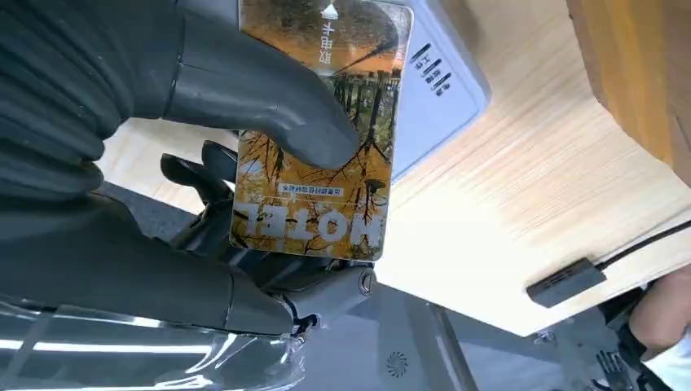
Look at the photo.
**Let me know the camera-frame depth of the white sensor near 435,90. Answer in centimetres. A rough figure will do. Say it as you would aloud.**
Fourteen centimetres.

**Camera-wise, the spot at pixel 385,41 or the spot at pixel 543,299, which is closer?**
The spot at pixel 385,41.

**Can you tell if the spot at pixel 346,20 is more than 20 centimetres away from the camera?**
No.

